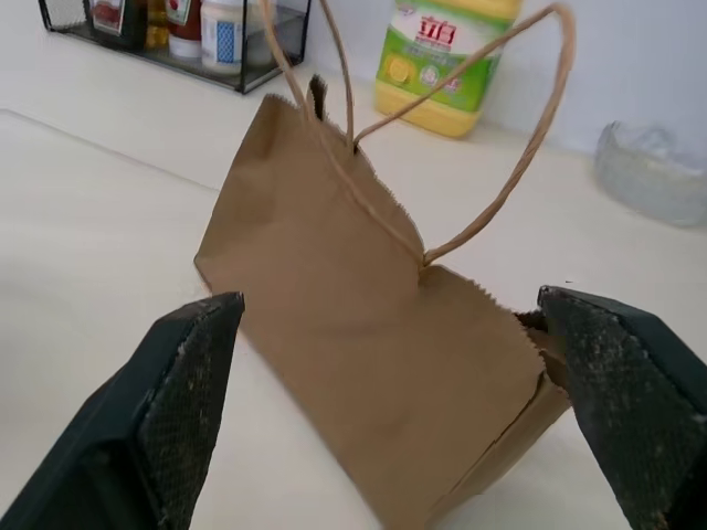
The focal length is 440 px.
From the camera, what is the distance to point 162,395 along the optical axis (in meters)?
0.062

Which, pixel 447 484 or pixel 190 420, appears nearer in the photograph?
pixel 190 420

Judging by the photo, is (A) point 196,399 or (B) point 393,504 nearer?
(A) point 196,399

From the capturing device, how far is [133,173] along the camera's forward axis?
1.263ft

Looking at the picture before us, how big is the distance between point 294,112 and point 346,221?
0.074 m

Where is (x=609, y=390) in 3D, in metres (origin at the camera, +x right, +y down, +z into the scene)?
(0.046, 0.022, 0.076)

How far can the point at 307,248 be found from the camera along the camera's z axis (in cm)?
23.7

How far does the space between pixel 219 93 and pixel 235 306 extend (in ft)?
1.742

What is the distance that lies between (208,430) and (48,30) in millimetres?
738

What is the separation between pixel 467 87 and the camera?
1.805ft

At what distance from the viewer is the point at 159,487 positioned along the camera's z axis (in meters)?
0.061

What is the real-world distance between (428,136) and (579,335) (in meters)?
0.538

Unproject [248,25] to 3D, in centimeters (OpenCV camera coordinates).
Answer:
(-13.0, -31.1, 56.6)

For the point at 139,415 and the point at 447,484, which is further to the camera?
the point at 447,484

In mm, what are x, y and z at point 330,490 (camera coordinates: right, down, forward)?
(-8, 113, 216)

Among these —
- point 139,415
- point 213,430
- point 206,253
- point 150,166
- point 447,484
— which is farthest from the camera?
point 150,166

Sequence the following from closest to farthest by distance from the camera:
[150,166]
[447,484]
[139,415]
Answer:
[139,415] < [447,484] < [150,166]

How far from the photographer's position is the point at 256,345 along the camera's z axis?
263 mm

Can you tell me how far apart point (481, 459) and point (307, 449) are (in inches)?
4.14

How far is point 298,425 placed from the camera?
0.785 ft

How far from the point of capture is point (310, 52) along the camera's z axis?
2.302 ft

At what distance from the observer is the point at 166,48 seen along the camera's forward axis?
62.6 cm

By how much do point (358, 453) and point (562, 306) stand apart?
15.2 centimetres
